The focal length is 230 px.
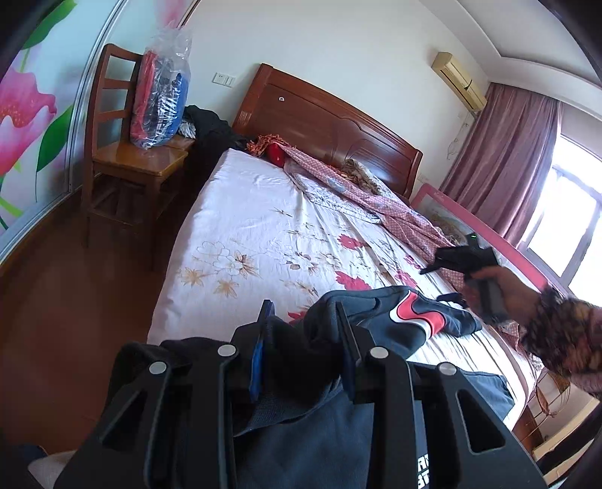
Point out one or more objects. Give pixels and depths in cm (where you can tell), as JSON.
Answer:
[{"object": "wooden chair", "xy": [127, 165], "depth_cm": 58.8}, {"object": "bed", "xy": [263, 225], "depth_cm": 55.1}, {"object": "brown headboard", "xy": [327, 124], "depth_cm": 167.6}, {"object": "dark pants", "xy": [376, 312]}]

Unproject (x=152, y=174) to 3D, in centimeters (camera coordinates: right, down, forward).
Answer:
(-49.2, -26.0, 62.4)

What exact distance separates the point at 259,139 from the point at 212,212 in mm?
924

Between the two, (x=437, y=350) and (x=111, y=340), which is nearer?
(x=437, y=350)

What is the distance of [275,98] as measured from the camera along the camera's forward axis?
1463 millimetres

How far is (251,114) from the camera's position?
145.0 centimetres

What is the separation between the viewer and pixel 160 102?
699mm

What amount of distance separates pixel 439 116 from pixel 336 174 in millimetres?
1721

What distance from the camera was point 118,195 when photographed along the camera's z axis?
2.885 feet

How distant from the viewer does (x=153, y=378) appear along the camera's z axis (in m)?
0.058

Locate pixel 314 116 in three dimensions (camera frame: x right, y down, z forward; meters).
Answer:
(0.110, -1.087, 1.614)

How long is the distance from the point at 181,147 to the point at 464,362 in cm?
138.7

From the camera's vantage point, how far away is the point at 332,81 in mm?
1520

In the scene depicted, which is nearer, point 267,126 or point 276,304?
point 276,304

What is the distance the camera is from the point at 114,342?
20.64 inches

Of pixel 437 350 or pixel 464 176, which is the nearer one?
pixel 437 350

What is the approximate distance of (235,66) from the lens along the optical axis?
128.7cm

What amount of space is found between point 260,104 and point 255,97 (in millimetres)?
63
